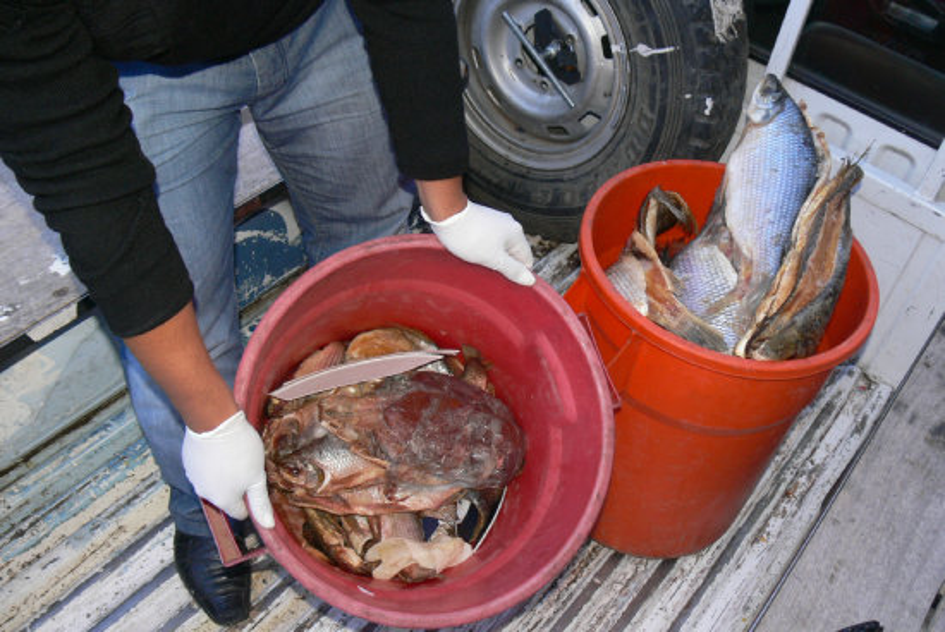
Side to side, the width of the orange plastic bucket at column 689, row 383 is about 0.35 metres.
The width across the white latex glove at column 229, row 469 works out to 0.10 metres.
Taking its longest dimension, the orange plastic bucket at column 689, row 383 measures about 0.54 metres.
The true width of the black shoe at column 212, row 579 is 0.10 metres.
